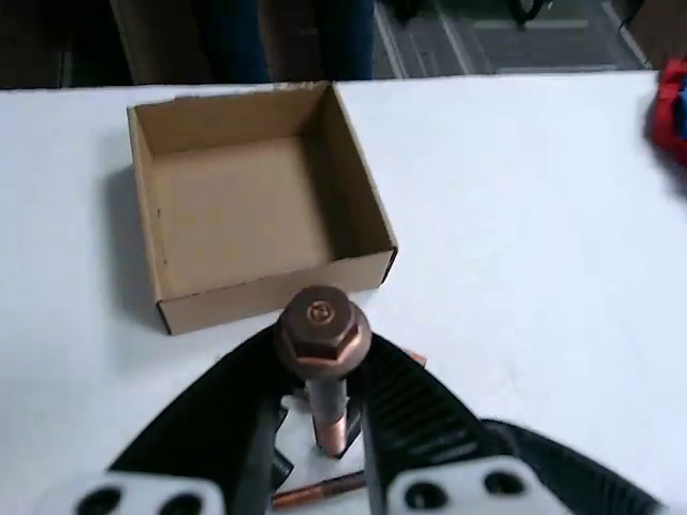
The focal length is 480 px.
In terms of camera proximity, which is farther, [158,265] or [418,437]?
[158,265]

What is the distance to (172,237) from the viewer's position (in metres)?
0.353

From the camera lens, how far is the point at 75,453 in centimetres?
27.7

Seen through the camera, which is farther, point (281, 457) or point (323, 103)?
point (323, 103)

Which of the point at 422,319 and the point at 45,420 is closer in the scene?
the point at 45,420

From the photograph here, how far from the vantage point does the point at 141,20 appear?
3.755 feet

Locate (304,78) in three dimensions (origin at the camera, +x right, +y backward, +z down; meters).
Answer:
(-0.116, -1.422, -0.527)

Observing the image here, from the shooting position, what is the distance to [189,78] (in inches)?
50.91

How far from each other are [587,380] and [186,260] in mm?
297

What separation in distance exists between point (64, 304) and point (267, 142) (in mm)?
196

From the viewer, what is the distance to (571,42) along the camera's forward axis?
2.023 m

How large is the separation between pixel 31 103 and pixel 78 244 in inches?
5.80

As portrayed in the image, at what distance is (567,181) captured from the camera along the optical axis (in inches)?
17.25

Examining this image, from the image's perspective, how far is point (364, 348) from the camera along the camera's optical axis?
0.363 feet

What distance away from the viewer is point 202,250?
351 millimetres

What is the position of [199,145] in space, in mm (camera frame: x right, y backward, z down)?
(-117, -392, -92)

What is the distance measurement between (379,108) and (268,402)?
39.4 cm

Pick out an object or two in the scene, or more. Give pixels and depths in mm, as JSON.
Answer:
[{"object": "white table", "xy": [537, 215], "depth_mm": 414}, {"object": "cardboard box", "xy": [269, 293], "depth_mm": 309}, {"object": "bolt", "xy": [323, 336], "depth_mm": 105}]
